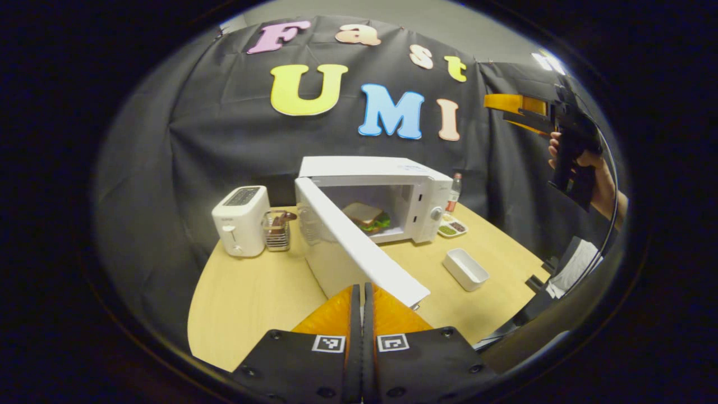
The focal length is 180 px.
Q1. Please identify which of pixel <344, 173> and pixel <294, 98> is nearest the camera.
A1. pixel <344, 173>

Q2. Please report the distance between the lens and pixel <220, 281>. In m, please.
A2. 0.337 m

Q3. How far apart are pixel <435, 244> and pixel <280, 143> in real space, point to point (m)?
A3. 0.772 m

Q4. nearer the camera? pixel <493, 144> or pixel <367, 213>
A4. pixel <367, 213>

Q5. the depth at pixel <280, 143> (m)?
A5. 0.671 m

